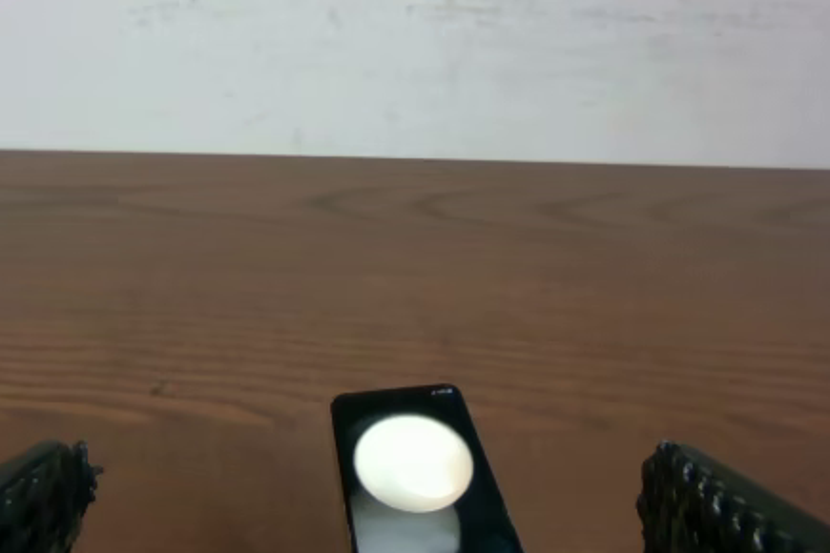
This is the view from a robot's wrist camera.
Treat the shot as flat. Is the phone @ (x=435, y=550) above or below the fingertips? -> below
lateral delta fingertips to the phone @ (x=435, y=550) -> 3 cm to the right
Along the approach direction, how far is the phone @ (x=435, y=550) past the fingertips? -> 11 cm
